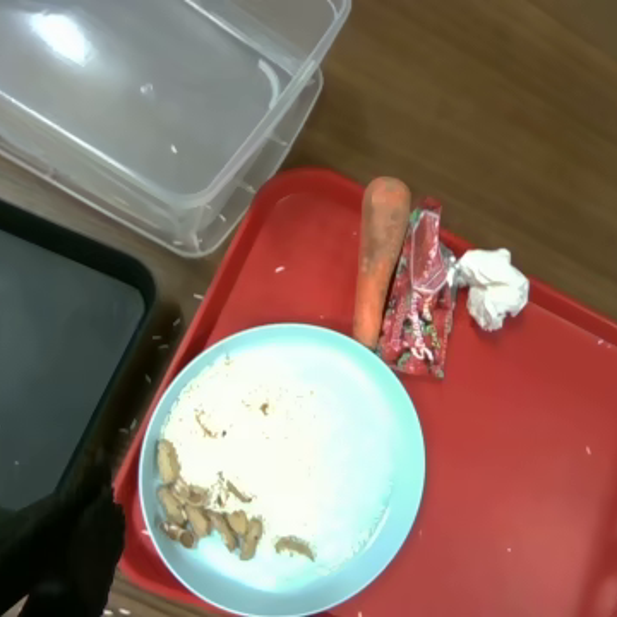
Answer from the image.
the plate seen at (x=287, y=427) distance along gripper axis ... 9.1 in
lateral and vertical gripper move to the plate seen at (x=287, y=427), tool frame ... Left by 2.7 in and down by 6.5 in
